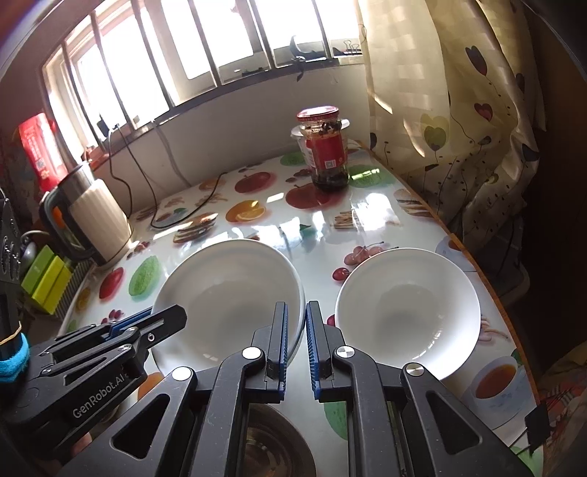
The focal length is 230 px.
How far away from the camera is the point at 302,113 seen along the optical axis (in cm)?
29.9

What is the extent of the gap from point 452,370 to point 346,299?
9.5 centimetres

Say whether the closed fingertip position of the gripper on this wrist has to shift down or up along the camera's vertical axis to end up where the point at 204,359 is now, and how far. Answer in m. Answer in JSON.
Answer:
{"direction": "down", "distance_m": 0.043}

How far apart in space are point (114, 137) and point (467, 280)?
80.1 centimetres

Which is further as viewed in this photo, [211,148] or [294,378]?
[211,148]

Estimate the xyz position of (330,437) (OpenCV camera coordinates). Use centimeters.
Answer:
(3.0, 15.2, 13.2)

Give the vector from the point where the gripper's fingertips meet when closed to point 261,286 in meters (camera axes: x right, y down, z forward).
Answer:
(-0.023, -0.010, 0.026)

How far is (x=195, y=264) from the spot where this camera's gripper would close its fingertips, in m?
0.087

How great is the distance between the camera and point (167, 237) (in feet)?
1.322

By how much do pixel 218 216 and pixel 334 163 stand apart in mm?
228

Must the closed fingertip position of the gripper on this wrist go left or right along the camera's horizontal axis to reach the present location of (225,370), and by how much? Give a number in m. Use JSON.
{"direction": "left", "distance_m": 0.025}

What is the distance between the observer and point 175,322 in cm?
13.3

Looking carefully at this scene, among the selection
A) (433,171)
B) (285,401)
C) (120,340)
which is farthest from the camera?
(433,171)

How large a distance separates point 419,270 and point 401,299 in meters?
0.029

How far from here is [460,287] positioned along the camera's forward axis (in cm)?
13.8

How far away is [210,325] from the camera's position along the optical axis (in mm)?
156

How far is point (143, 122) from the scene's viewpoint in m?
0.448

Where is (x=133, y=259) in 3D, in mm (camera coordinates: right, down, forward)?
(-332, 22, 385)

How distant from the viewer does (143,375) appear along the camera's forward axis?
3.03 inches

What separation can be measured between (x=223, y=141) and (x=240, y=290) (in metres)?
0.490

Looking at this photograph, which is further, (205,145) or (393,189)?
(205,145)

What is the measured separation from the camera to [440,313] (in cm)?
15.0

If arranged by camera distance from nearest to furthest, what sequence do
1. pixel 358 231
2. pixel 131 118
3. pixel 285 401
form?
pixel 285 401 < pixel 358 231 < pixel 131 118

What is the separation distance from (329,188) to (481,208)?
0.323 m

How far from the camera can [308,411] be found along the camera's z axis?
0.153 meters

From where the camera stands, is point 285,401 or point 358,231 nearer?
point 285,401

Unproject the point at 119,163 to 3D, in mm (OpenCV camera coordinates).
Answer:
(-519, -254, 490)
